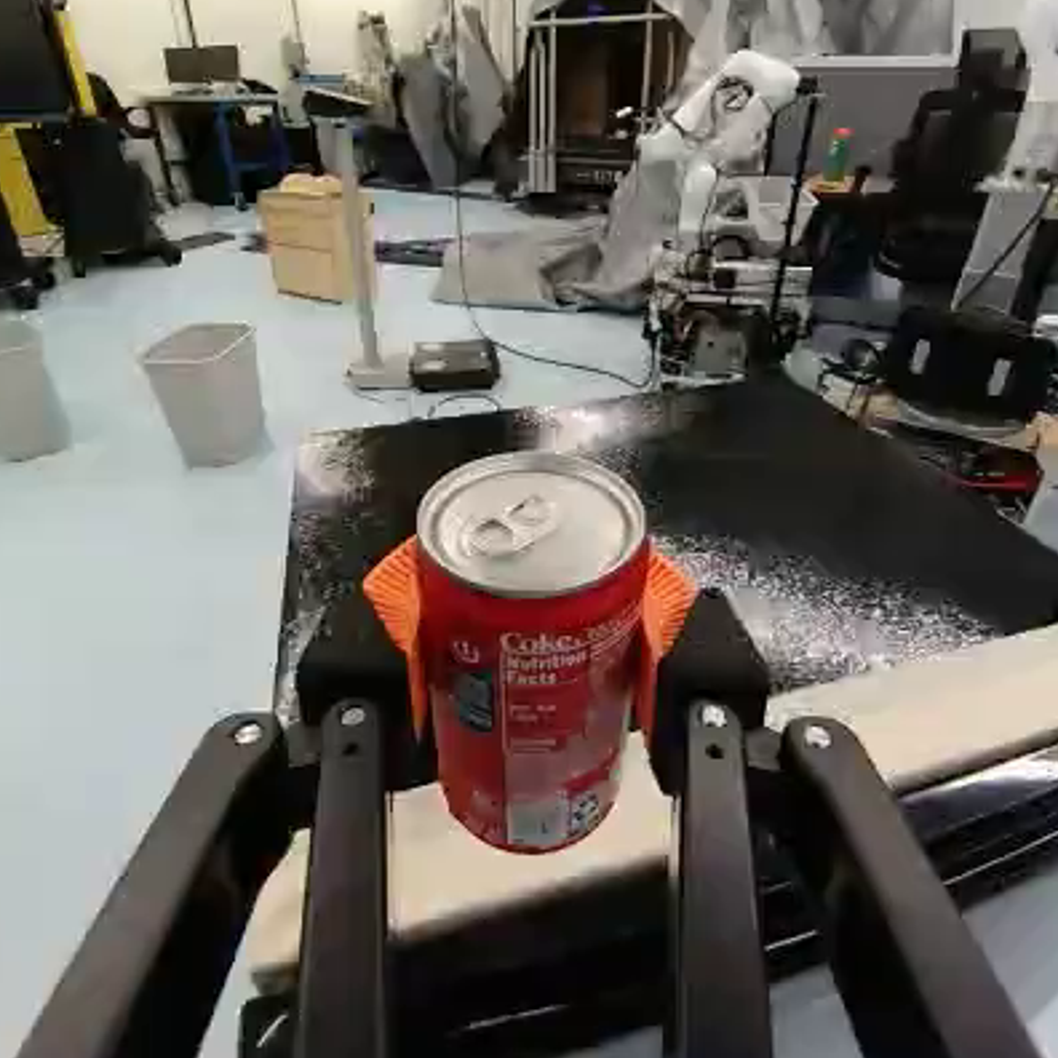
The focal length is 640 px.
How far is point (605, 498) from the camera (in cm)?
15.7
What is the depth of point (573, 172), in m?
5.435
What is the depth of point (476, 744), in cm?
15.9
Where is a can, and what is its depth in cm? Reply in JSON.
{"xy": [533, 541], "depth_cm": 14.4}
